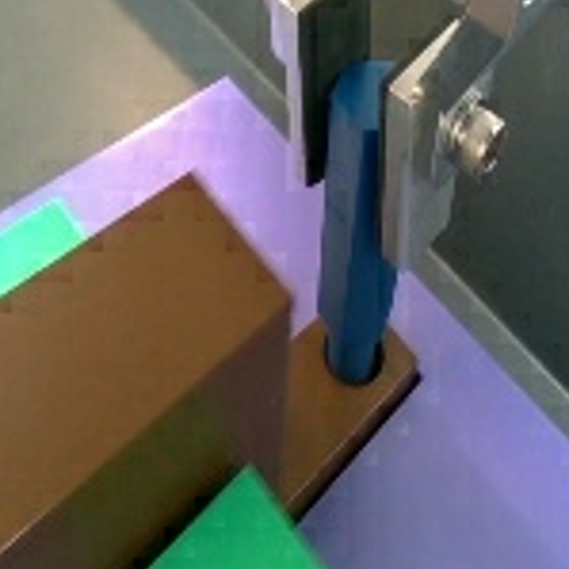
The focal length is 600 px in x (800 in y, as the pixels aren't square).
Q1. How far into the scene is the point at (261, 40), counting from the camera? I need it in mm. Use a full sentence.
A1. The point at (261, 40) is at a depth of 340 mm.

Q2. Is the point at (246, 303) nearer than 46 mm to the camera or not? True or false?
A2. false

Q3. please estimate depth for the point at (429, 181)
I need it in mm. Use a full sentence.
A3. Relative to the camera, the point at (429, 181) sits at a depth of 122 mm.

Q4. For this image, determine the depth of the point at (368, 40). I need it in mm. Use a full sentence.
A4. From the viewpoint of this photo, the point at (368, 40) is 147 mm away.

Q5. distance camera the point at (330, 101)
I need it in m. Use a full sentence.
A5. The camera sees the point at (330, 101) at a depth of 0.143 m.

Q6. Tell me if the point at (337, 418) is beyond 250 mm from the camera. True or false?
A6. false

